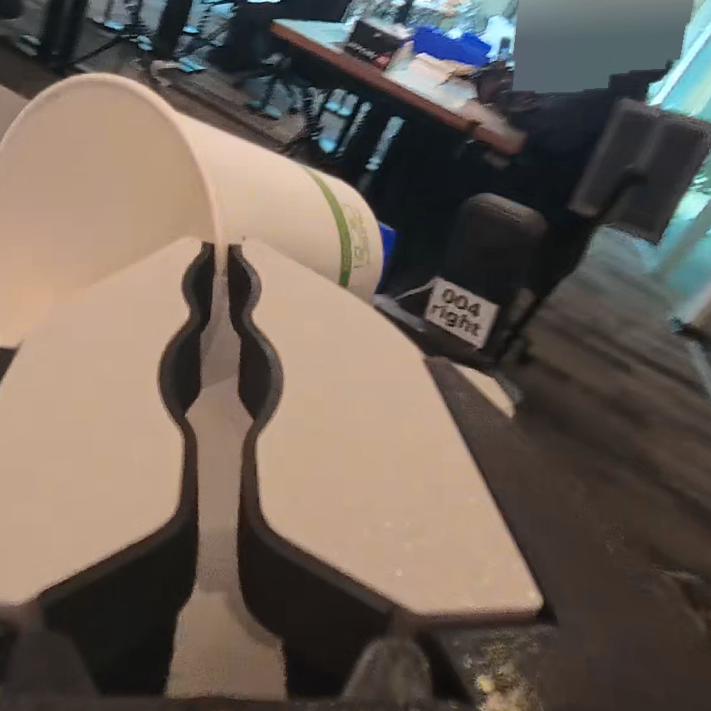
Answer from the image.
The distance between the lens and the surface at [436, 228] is 2.141 m.
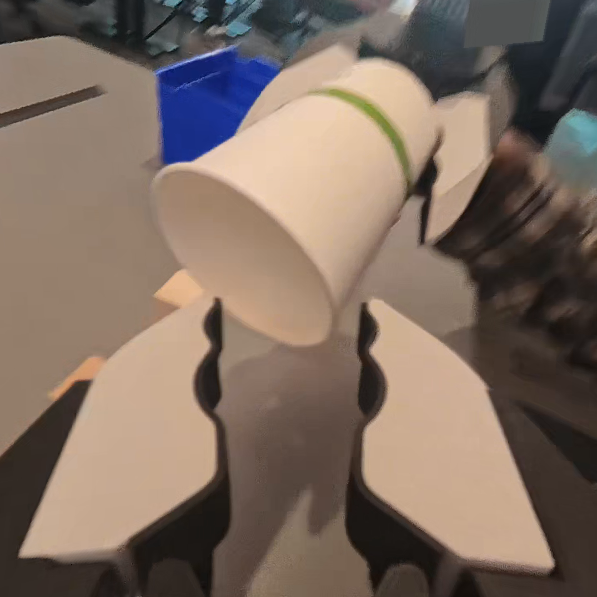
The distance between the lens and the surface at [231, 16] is 3.997 m.
